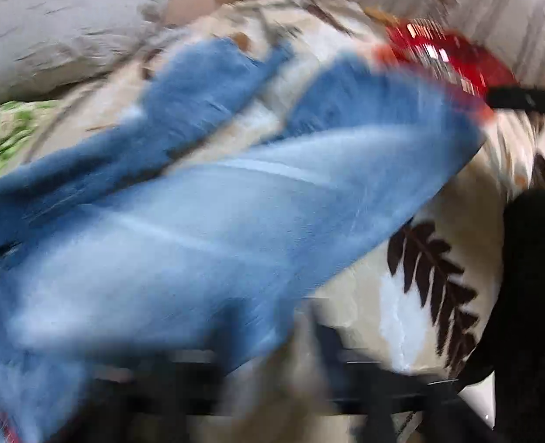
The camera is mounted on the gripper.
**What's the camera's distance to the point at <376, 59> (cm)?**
30.1 centimetres

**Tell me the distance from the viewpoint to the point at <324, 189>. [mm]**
150 millimetres

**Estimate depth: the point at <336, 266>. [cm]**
15.2 centimetres

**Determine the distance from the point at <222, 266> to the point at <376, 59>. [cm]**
34.2 centimetres

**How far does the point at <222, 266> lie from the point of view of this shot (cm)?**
13.2 centimetres

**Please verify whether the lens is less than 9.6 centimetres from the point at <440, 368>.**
no

